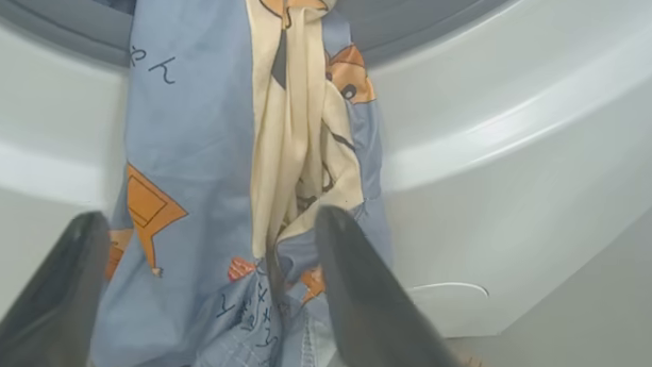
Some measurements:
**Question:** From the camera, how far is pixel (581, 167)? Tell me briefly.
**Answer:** Along the camera's viewing axis, pixel (581, 167) is 307 mm out.

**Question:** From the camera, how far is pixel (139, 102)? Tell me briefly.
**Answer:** Along the camera's viewing axis, pixel (139, 102) is 186 mm out.

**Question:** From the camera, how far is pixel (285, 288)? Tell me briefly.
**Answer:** Along the camera's viewing axis, pixel (285, 288) is 242 mm out.

